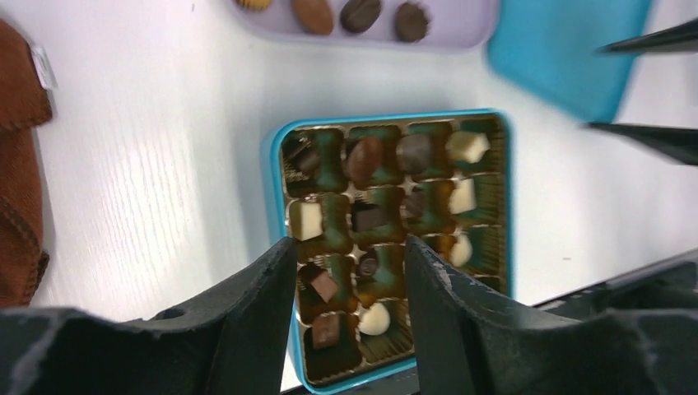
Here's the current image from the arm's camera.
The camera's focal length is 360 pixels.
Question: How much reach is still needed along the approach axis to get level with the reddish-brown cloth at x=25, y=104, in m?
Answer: 0.084 metres

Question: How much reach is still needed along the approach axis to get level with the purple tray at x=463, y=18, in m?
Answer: 0.231 metres

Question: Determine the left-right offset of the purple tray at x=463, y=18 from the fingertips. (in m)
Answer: Right: 0.097 metres

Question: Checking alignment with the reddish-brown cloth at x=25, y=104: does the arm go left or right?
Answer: Left

